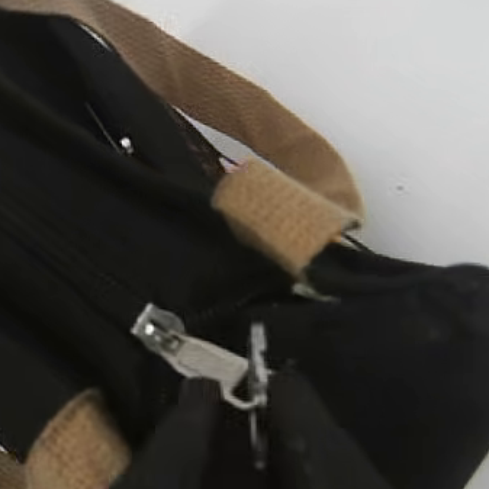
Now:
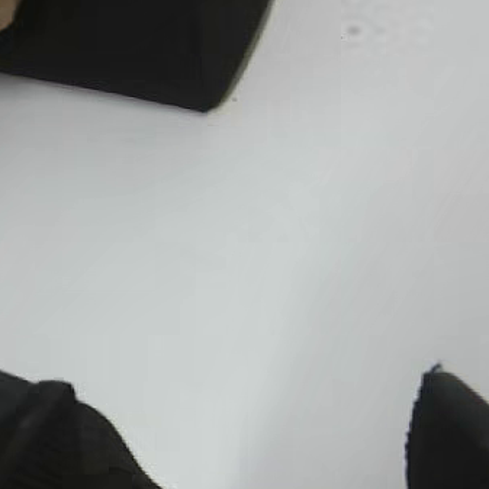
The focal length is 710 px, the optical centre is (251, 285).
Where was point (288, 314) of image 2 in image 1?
out of view
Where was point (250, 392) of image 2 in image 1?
out of view
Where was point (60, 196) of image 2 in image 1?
out of view
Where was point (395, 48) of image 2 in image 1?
out of view
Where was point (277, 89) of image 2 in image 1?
out of view
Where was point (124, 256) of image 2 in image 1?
out of view
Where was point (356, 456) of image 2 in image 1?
out of view
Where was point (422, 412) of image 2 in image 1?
on the gripper
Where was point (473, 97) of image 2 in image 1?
out of view
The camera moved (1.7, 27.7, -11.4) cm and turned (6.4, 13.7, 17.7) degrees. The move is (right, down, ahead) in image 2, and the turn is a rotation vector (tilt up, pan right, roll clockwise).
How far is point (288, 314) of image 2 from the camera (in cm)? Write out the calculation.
Match in image 1: out of view, so can't triangulate
Depth by eye ≈ 35.1 cm
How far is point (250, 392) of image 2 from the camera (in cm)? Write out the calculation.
Match in image 1: out of view, so can't triangulate
Depth by eye ≈ 34.1 cm
